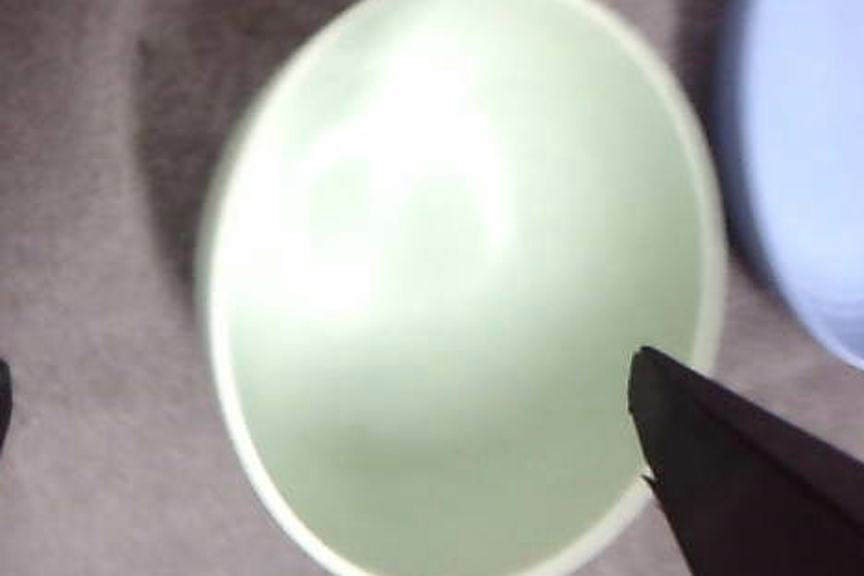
right shift needed to reach the green bowl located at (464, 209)? True or false? True
Figure out whether the blue plate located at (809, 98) lies left or right of the hand. Right
how far ahead of the gripper tips is the blue plate along its axis 193 millimetres
